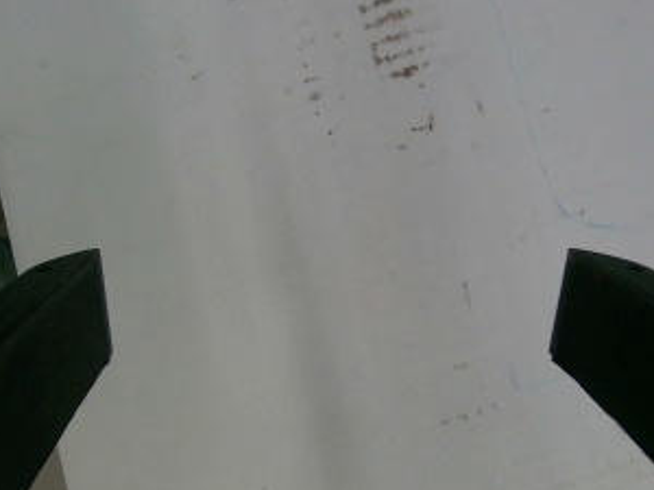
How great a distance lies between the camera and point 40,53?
9.98 inches

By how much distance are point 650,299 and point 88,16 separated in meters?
0.29

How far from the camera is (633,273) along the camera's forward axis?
8.7 cm

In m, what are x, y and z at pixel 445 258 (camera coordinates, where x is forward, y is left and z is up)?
(0.271, -0.065, -0.007)

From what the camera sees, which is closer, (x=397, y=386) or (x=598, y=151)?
(x=397, y=386)

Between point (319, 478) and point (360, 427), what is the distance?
1.37 inches

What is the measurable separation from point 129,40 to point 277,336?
0.616 feet

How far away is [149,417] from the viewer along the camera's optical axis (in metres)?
0.25

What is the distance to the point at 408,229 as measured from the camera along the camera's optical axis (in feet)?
0.89

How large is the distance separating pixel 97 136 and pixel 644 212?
313 mm

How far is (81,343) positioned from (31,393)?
0.02m

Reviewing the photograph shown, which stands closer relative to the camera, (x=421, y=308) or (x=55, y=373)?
(x=55, y=373)

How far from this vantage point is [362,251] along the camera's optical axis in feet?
0.87

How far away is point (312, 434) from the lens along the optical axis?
25.7 cm

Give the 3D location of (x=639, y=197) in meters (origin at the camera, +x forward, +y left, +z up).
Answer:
(0.284, -0.178, 0.028)

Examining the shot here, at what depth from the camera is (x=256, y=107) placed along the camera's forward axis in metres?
0.27

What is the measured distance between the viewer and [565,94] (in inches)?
11.20

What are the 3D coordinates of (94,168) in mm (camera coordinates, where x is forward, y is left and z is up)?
(254, 130, 43)

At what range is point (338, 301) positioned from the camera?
26.3 centimetres

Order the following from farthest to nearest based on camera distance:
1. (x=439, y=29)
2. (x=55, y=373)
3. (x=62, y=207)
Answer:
(x=439, y=29) → (x=62, y=207) → (x=55, y=373)

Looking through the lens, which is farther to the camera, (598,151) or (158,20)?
(598,151)

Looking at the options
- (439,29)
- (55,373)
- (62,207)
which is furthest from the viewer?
(439,29)

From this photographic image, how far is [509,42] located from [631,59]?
0.239 ft
